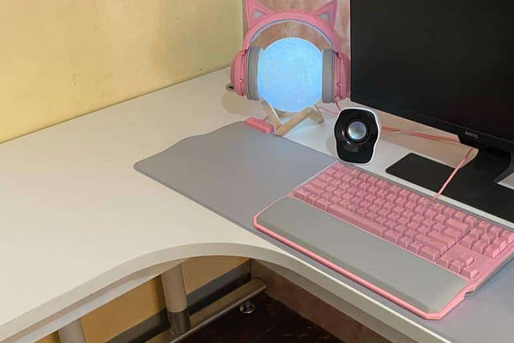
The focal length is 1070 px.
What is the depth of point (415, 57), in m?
1.600
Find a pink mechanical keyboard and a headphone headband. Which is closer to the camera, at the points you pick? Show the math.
Pink mechanical keyboard: pixel (394, 238), depth ≈ 147.2 cm
Headphone headband: pixel (294, 19), depth ≈ 173.4 cm
Comparison: 147.2 < 173.4
Answer: pink mechanical keyboard
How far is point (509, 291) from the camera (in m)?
1.399
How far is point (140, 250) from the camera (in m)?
1.495
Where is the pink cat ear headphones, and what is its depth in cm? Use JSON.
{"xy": [310, 19], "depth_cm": 172.5}
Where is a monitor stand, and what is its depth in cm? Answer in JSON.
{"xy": [475, 183], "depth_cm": 160.0}
